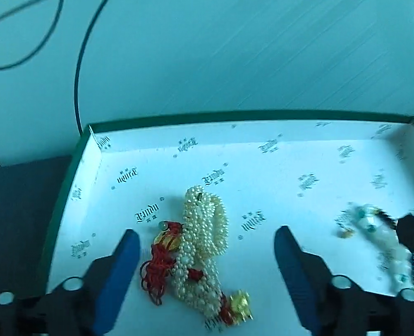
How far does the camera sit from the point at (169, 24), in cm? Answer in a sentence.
The point at (169, 24) sits 18.2 centimeters from the camera.
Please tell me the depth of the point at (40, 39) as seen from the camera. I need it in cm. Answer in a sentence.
From the lens, the point at (40, 39) is about 16.5 centimeters away.
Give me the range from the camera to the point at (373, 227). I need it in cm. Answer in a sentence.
The point at (373, 227) sits 15.8 centimeters from the camera.
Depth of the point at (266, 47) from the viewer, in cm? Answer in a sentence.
In camera coordinates, the point at (266, 47) has a depth of 20.9 centimeters.
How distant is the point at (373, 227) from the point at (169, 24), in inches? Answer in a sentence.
The distance of the point at (169, 24) from the point at (373, 227) is about 8.9 inches.
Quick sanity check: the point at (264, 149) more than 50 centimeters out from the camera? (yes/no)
No.
